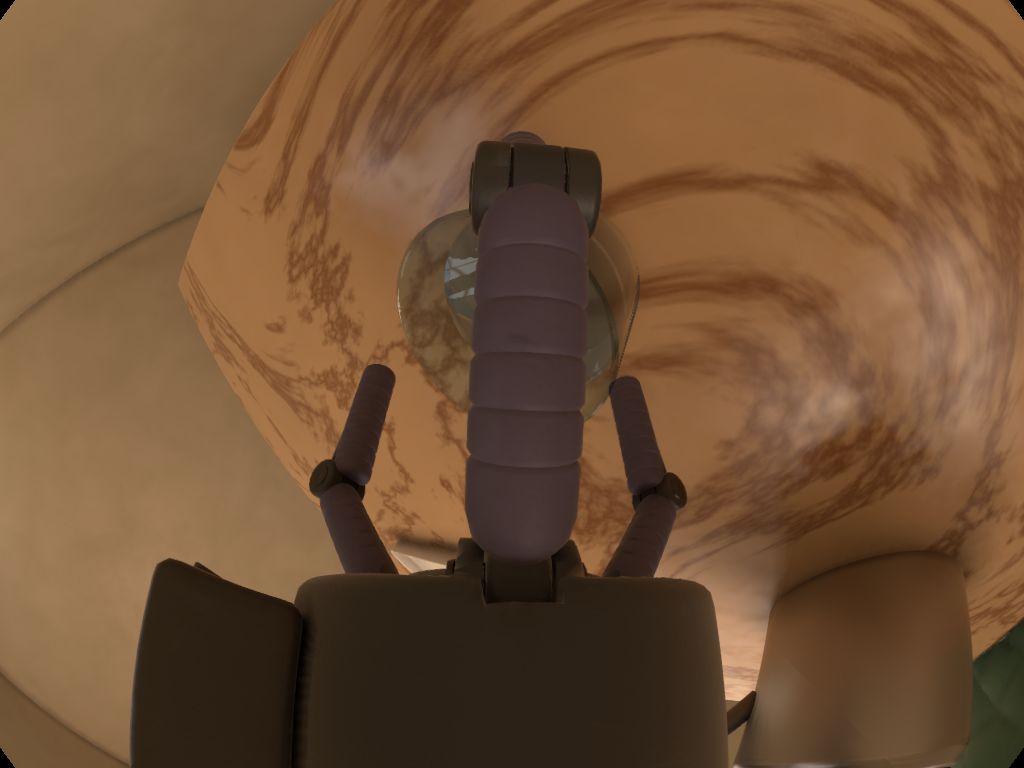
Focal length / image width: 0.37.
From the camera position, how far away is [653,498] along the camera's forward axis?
11.6 centimetres

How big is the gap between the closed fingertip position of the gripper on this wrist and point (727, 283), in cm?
9.1

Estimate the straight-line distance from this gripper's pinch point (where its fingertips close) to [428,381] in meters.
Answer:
0.147

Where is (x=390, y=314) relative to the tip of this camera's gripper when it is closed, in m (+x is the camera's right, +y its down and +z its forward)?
(-0.080, -0.025, 0.113)

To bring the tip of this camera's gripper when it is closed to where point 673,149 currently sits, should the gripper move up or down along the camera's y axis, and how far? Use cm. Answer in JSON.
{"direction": "up", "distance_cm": 6.6}

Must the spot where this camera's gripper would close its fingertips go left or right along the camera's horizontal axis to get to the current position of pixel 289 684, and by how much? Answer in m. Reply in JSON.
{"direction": "left", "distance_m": 0.026}

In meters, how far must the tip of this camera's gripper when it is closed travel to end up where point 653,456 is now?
0.069

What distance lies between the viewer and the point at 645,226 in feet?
0.450

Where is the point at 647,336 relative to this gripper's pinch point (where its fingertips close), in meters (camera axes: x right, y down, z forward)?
(0.064, 0.000, 0.036)

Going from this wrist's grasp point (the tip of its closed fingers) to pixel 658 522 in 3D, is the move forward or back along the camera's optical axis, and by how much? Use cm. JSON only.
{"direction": "back", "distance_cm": 2.4}

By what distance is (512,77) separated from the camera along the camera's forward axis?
4.80 inches

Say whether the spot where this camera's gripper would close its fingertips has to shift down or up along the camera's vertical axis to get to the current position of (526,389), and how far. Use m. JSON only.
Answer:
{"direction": "down", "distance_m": 0.022}

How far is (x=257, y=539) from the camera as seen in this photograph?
1382 mm

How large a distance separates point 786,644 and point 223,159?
1.775 m

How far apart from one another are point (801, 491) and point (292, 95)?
1.307 feet

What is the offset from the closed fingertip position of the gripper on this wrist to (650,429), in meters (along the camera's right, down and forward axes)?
(0.052, 0.038, 0.002)

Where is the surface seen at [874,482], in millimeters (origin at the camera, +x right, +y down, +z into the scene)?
(197, 54, 133)

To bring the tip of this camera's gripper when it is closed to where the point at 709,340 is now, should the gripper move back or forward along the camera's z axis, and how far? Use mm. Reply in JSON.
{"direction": "forward", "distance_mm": 21}

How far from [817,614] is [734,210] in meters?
0.255

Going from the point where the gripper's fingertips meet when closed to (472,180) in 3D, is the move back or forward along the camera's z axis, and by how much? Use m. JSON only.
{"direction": "back", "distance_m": 0.088}
